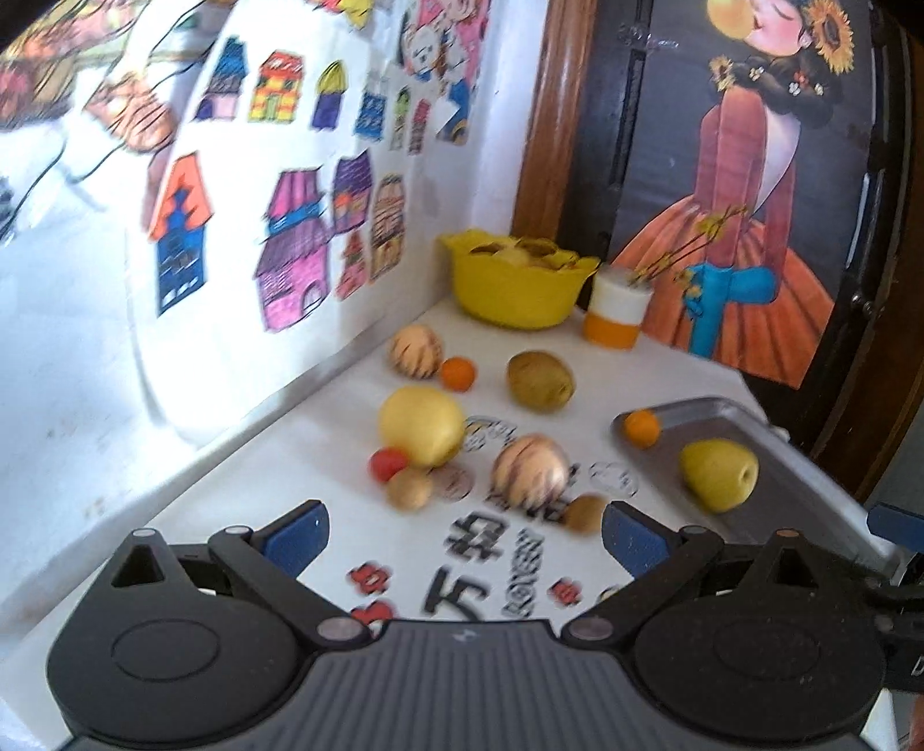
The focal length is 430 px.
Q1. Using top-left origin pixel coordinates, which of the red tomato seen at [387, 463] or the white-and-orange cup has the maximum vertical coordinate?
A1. the red tomato

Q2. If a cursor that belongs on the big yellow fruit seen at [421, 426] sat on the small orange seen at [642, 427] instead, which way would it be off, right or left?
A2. right

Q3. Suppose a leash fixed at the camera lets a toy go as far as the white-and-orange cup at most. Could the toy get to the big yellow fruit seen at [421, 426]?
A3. yes

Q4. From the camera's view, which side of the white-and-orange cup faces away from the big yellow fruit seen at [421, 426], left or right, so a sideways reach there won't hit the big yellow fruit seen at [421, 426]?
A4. right

